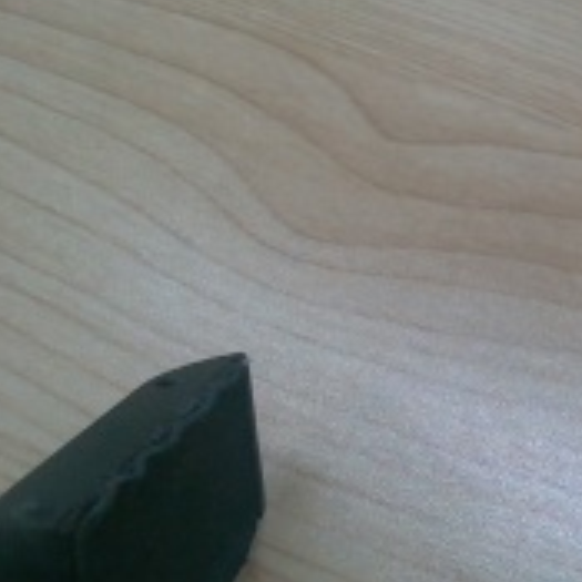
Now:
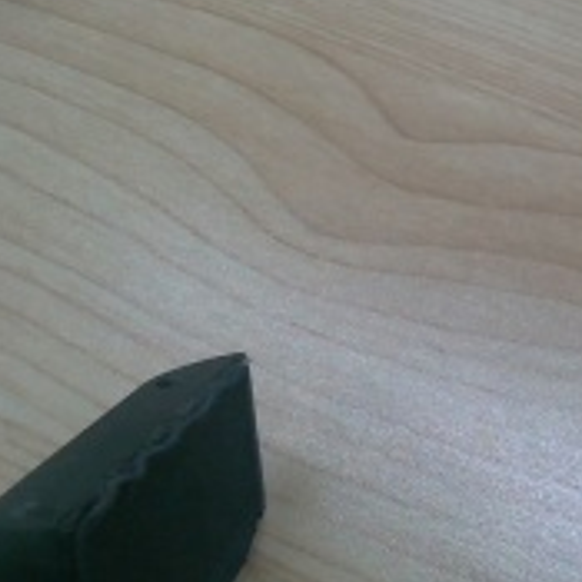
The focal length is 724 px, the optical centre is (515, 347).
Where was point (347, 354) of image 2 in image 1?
[332, 357]
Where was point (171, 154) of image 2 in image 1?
[153, 159]
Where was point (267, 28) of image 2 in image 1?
[249, 31]
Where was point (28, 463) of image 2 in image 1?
[12, 472]
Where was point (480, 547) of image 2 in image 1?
[467, 548]
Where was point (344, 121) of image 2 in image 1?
[327, 123]
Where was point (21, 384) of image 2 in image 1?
[4, 392]
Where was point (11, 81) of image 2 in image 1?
out of view
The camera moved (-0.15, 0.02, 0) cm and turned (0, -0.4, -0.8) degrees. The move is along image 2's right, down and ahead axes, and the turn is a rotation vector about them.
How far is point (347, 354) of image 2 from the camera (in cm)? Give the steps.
Same point in image 1: (332, 357)
Lens distortion: small
With the camera's turn undone = (332, 357) rotated by (0, 0.4, 0.8) degrees = (337, 354)
Parallax in x = 337 - 347 = -10 px
Pixels from centre = 337 - 515 = -178 px
Depth = (focal length × move right - pixels from centre × move ahead) / parallax = (724 × (-0.15) - (-178) × 0) / (-10) = (-108.6 - 0) / (-10) = -108.6 / (-10) = 10.9 cm
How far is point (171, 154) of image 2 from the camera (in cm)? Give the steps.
Same point in image 1: (153, 159)
Lens distortion: small
With the camera's turn undone = (153, 159) rotated by (0, 0.4, 0.8) degrees = (162, 155)
Parallax in x = 162 - 171 = -9 px, too small to triangulate
Depth ≈ 12.9 cm
